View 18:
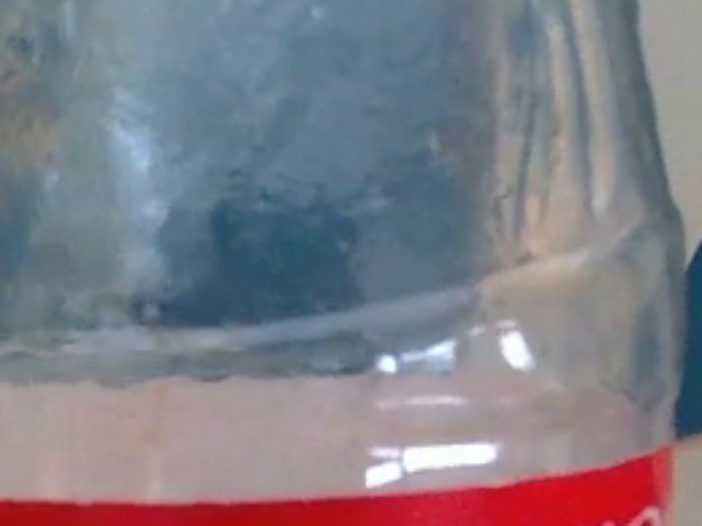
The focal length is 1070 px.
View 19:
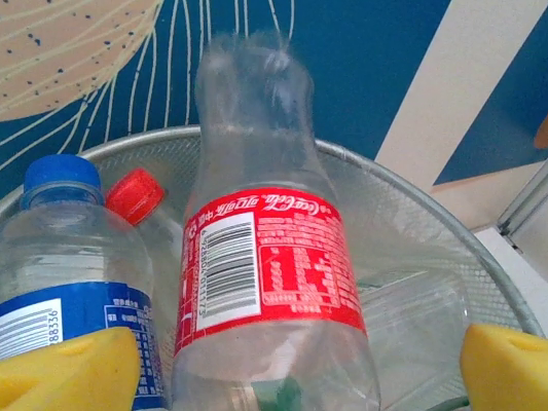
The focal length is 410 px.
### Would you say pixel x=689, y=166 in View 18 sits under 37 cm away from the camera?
no

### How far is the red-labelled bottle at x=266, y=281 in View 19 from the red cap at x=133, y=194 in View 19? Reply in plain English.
I get 10.2 cm.

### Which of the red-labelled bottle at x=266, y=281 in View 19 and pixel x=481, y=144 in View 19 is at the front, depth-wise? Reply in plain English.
The red-labelled bottle at x=266, y=281 in View 19 is nearer the lens.

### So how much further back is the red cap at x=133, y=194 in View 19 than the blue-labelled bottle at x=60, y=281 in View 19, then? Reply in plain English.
Just about 5.9 cm.

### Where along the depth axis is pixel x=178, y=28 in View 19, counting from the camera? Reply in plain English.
Somewhere near 22.7 cm.

